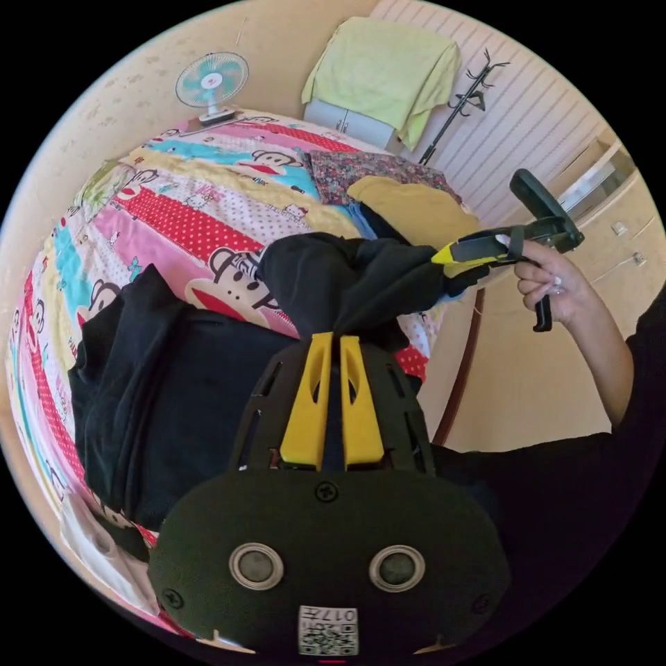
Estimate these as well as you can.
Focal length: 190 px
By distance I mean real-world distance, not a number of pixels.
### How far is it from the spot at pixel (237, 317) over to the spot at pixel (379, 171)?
about 69.0cm

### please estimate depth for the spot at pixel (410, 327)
about 43.2cm

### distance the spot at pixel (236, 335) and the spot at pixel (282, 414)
about 30.3cm

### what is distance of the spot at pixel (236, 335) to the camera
about 32.8cm

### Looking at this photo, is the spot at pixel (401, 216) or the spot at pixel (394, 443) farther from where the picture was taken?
the spot at pixel (401, 216)

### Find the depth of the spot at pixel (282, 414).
about 7.4cm

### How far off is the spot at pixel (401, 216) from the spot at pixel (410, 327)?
about 25.8cm

